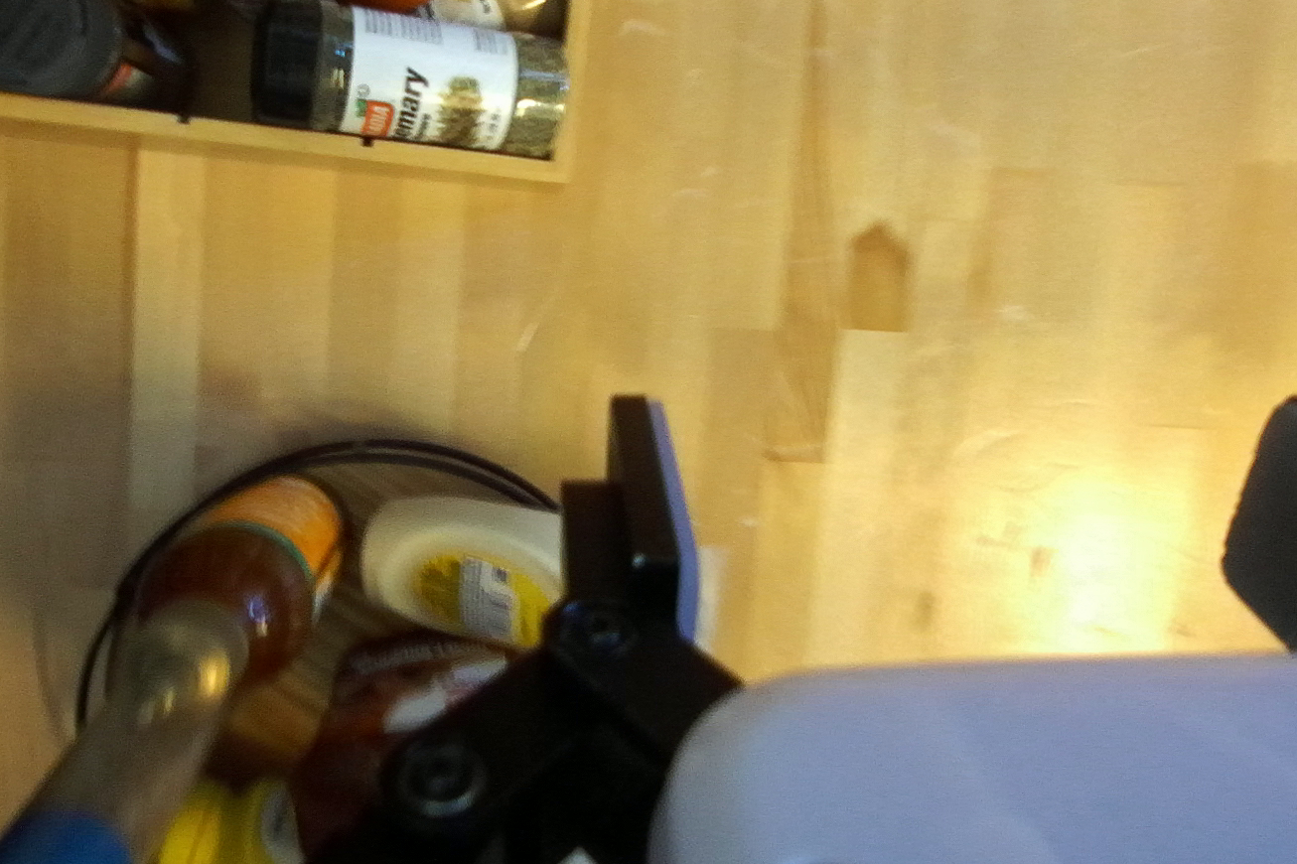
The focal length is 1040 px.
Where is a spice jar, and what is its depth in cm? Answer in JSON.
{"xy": [377, 73], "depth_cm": 34.9}
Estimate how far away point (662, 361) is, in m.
0.46
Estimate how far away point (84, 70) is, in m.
0.33
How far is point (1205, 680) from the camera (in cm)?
7.9
